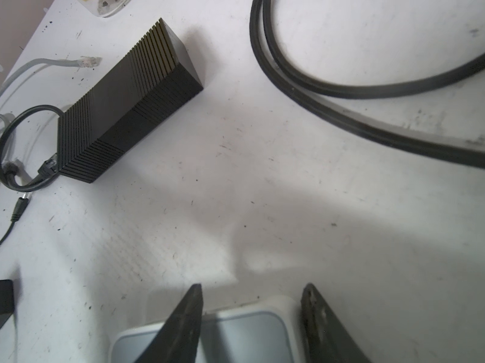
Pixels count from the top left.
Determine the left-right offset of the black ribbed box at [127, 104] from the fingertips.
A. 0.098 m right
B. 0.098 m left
B
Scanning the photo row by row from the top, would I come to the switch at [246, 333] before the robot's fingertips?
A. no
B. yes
A
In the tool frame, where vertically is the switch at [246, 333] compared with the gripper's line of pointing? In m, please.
0.005 m down
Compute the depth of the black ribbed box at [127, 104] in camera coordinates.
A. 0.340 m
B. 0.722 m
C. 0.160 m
C
